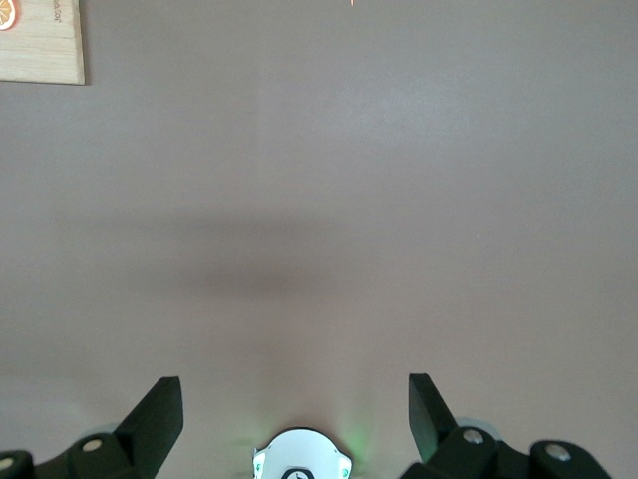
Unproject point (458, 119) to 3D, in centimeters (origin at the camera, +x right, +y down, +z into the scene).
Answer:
(21.4, -19.1, 60.1)

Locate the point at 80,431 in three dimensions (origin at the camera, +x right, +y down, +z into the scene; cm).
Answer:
(-48.2, 38.1, 76.3)

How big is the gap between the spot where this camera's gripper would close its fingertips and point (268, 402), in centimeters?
62.3

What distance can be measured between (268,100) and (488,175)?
1.218ft

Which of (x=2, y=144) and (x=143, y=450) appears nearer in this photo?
(x=143, y=450)

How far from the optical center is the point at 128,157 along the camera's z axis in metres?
0.64

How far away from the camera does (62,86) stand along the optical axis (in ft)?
2.02

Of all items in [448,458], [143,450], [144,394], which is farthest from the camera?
[144,394]

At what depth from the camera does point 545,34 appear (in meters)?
0.57

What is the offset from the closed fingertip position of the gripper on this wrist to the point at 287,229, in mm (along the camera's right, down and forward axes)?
(-46, -80, 488)

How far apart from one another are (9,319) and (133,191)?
0.36 metres

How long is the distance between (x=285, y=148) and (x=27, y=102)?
429 mm

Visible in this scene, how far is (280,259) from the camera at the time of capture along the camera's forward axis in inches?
26.17

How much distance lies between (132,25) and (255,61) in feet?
0.65

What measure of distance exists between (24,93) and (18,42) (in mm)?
74

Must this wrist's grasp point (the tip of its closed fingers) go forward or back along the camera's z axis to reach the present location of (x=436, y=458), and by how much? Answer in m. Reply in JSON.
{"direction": "back", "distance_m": 0.065}

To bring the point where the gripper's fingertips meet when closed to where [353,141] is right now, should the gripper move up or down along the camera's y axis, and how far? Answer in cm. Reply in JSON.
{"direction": "up", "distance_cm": 21.9}

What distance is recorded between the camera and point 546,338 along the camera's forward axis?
67.4 cm

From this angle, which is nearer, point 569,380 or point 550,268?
point 550,268

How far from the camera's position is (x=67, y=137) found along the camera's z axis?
63.4 centimetres

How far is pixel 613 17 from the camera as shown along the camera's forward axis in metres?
0.56

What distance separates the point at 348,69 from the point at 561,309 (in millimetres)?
540

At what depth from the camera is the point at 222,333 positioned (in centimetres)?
70.1

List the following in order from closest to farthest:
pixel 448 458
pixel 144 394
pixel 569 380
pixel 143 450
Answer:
pixel 448 458 → pixel 143 450 → pixel 569 380 → pixel 144 394

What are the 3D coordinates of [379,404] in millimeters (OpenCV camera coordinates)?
(108, 306, 719)

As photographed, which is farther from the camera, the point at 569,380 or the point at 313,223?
the point at 569,380

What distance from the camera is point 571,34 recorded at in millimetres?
568
